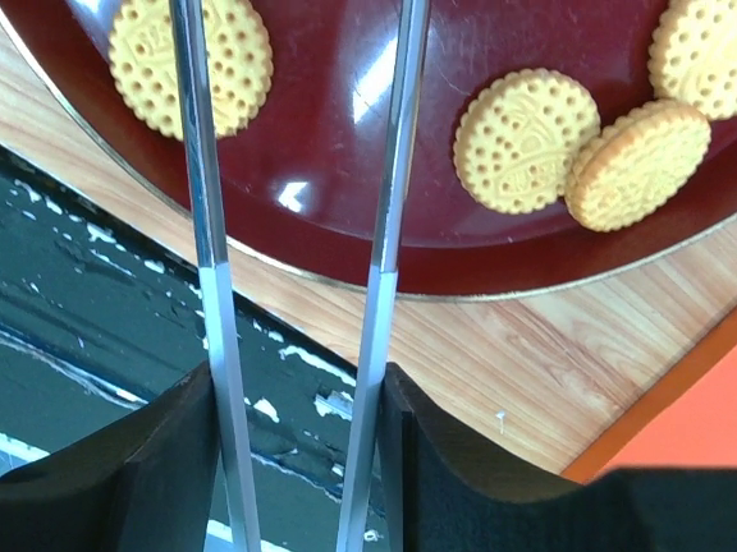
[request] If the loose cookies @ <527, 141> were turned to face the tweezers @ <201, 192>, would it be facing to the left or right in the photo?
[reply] left
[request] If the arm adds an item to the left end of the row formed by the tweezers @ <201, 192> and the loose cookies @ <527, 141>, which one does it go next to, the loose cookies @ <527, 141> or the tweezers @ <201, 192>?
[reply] the tweezers
